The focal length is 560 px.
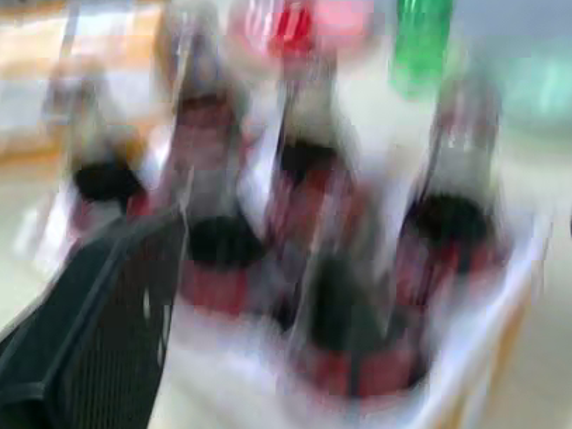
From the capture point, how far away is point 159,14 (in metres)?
0.574

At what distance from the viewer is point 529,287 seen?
0.863 ft

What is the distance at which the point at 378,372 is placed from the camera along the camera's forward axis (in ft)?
0.686

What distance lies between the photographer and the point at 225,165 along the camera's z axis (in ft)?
0.742

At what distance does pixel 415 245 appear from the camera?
26.8 centimetres

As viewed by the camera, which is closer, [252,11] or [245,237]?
[245,237]

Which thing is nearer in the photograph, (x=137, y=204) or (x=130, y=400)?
(x=130, y=400)

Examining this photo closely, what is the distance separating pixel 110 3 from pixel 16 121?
18.3 cm

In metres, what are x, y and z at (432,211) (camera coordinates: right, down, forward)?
(0.068, -0.001, 0.256)

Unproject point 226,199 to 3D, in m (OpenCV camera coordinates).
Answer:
(-0.025, -0.007, 0.238)

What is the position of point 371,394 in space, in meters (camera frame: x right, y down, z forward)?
(0.033, 0.069, 0.214)

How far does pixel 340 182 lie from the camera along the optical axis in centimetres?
29.5

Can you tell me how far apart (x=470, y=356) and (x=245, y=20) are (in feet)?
2.095

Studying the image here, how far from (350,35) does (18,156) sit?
41.0 cm

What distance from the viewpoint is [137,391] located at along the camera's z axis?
0.077 meters

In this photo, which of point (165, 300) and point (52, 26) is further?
point (52, 26)

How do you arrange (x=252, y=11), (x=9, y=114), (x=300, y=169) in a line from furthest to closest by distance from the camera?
(x=252, y=11)
(x=9, y=114)
(x=300, y=169)

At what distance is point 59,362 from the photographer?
6.0 centimetres

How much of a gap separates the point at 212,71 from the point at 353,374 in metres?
0.205

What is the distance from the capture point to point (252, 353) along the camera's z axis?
24.6cm

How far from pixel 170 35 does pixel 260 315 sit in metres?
0.404

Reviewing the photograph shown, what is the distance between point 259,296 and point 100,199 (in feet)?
0.348

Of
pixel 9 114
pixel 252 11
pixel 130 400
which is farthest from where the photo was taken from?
pixel 252 11
